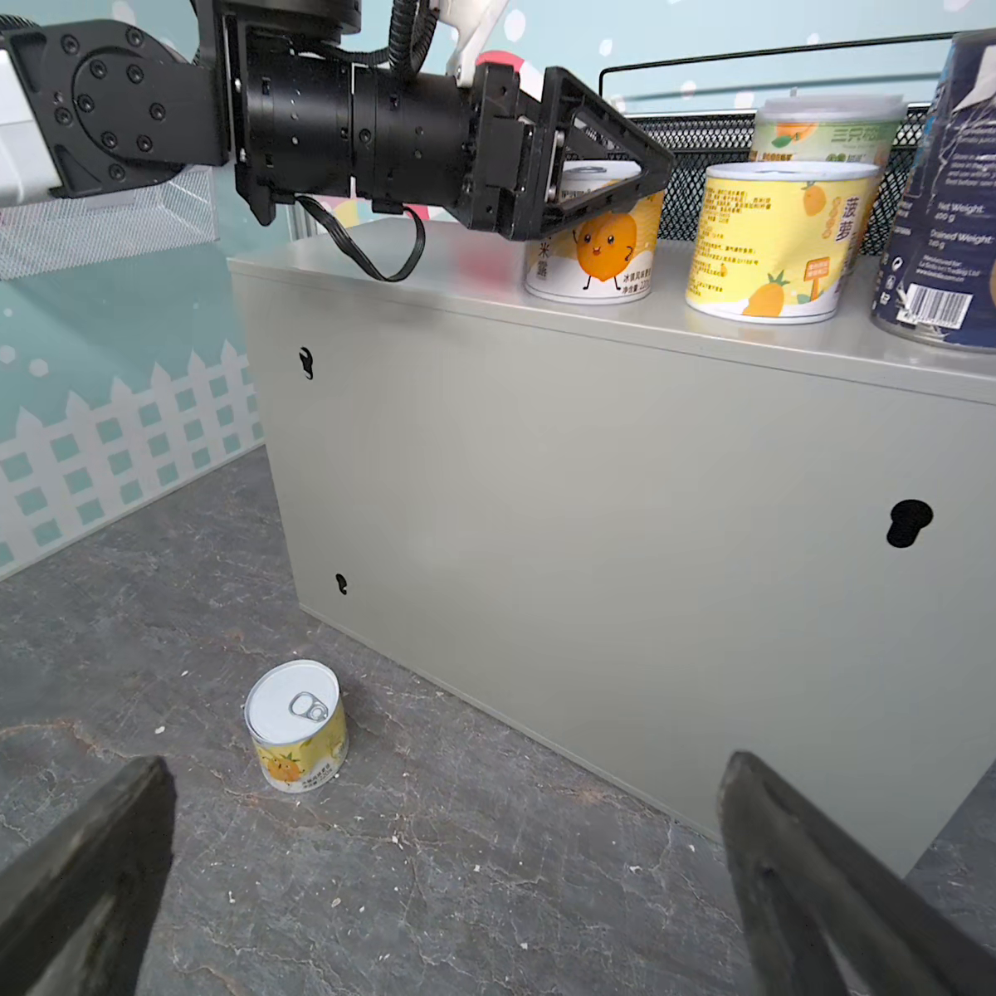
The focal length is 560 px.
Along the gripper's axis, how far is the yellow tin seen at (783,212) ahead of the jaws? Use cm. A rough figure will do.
22 centimetres
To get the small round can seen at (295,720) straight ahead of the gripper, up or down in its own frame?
Down
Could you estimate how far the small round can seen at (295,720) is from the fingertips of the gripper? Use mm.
387 millimetres
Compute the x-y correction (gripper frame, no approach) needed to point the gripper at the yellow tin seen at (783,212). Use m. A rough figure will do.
Right 0.16 metres and up 0.07 metres
